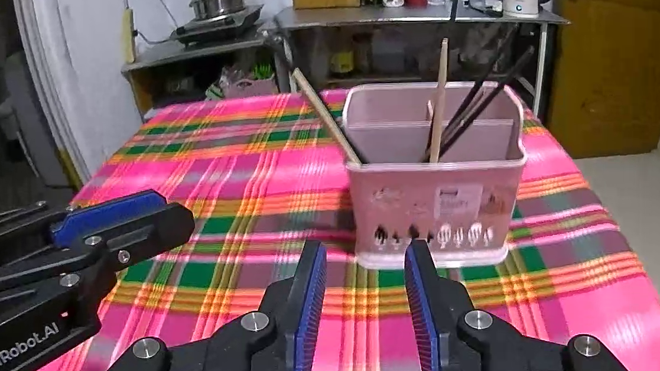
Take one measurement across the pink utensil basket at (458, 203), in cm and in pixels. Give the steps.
Real size ~ 13.7 cm
Opposite edges: (349, 178), (521, 171)
Size in the image = sqrt((521 - 349)**2 + (178 - 171)**2) = 172 px
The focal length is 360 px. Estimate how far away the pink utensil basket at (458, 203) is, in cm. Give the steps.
Distance from the camera = focal length * real size / size in the image = 360 * 13.7 / 172 = 28.7 cm
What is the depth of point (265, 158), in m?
0.511
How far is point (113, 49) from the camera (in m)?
1.204
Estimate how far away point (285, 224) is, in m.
0.389
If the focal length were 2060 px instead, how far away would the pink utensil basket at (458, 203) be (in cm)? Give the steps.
Distance from the camera = focal length * real size / size in the image = 2060 * 13.7 / 172 = 164.1 cm
